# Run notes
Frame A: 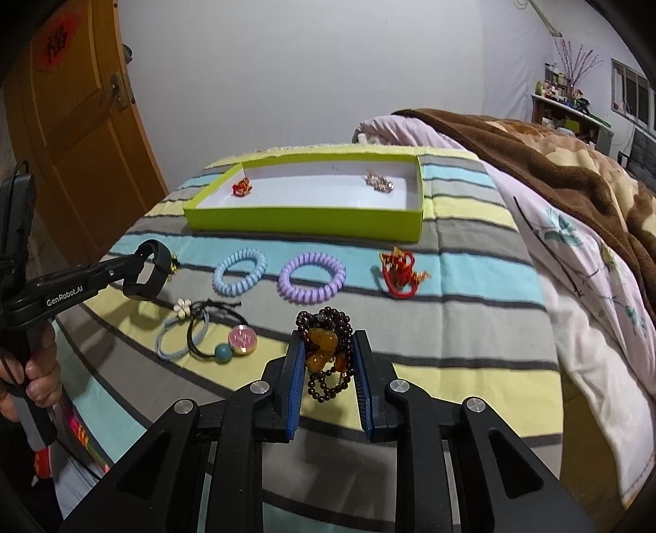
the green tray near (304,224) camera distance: 0.240 metres.
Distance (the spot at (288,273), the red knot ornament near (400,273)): 0.090 metres.
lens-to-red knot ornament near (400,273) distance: 0.183 metres.
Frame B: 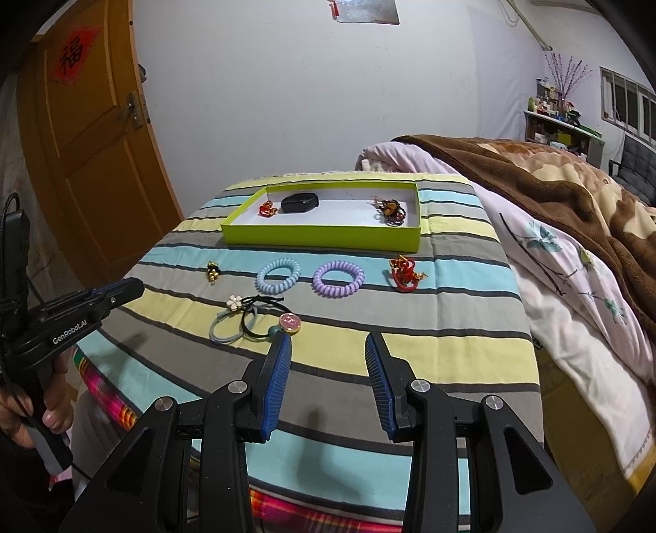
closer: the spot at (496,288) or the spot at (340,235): The spot at (496,288).
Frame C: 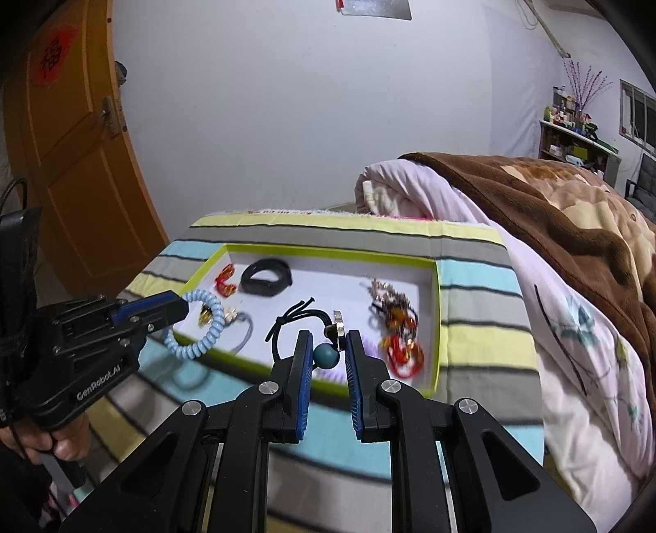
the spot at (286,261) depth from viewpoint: 0.319 metres.
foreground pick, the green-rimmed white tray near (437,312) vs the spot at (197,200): The green-rimmed white tray near (437,312).
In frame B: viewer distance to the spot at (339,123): 1.267 metres.
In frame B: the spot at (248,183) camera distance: 0.604 metres.
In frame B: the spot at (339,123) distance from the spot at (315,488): 1.532 metres.
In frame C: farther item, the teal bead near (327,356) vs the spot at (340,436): The spot at (340,436).
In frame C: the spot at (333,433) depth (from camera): 0.167 metres.
